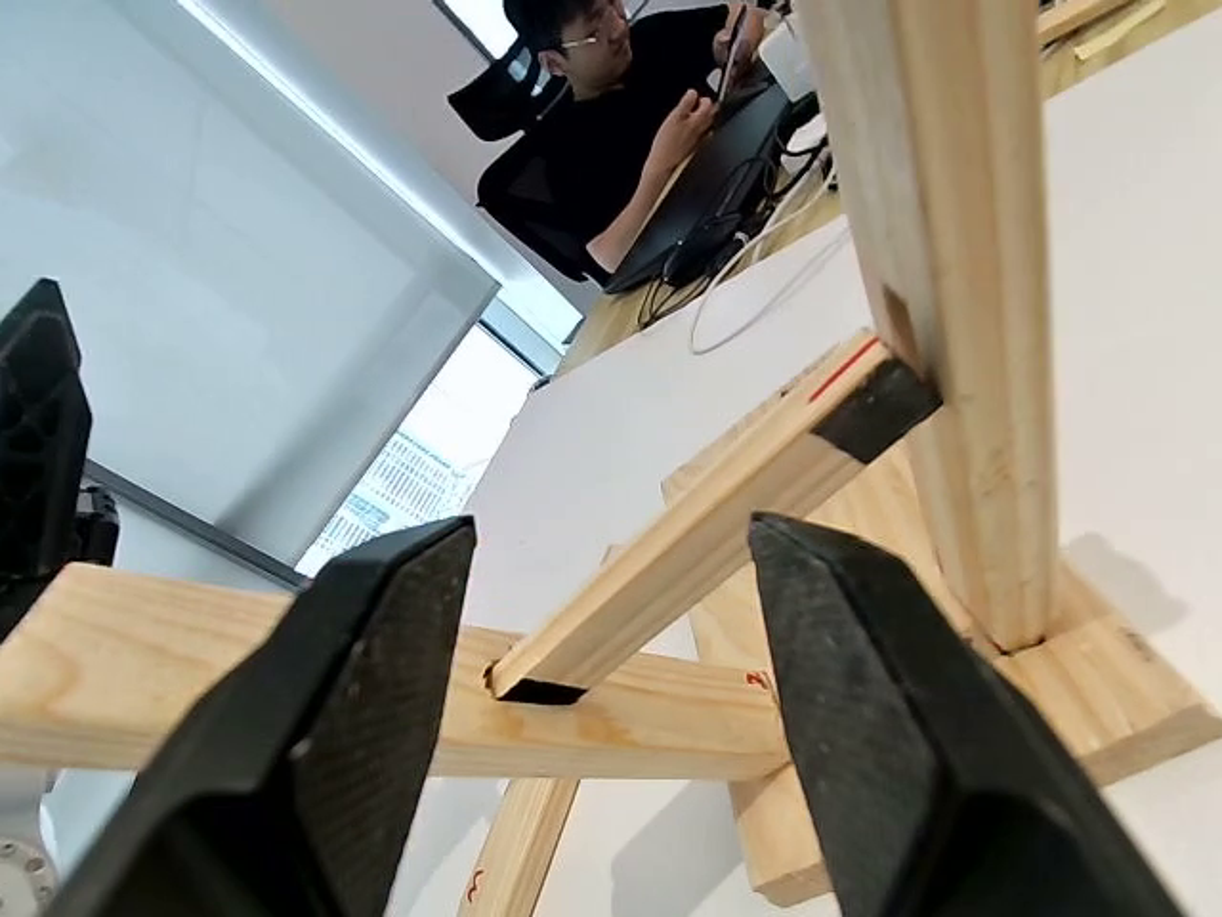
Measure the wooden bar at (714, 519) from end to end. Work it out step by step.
Real size ~ 11.9 cm
Edge pixels: (501, 696), (902, 365)
Size in the image = sqrt((902 - 501)**2 + (696 - 365)**2) = 520 px
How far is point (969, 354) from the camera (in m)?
0.108
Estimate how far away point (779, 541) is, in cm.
8.7
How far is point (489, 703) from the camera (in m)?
0.147
